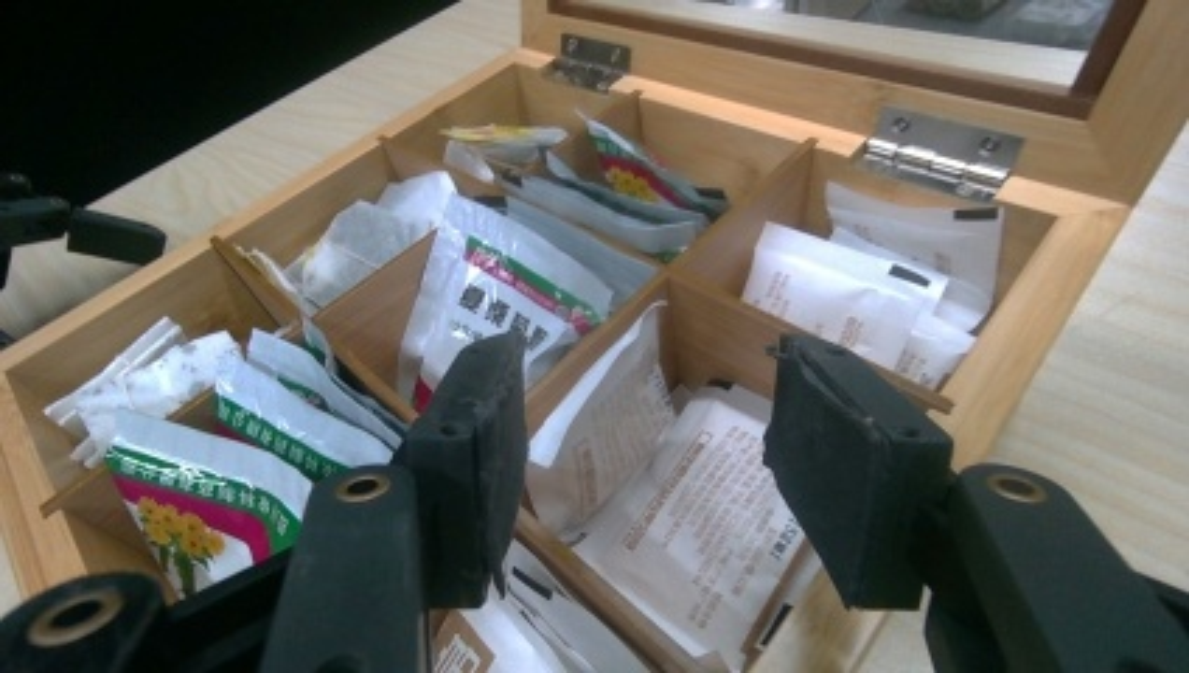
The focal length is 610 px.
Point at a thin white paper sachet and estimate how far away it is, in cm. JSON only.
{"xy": [691, 539], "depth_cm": 14.0}
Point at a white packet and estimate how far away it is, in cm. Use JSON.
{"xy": [845, 293], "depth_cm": 16.5}
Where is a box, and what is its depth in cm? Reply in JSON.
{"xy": [766, 138], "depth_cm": 19.2}
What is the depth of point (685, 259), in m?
0.16
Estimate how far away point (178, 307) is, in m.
0.20
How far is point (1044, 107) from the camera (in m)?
0.15
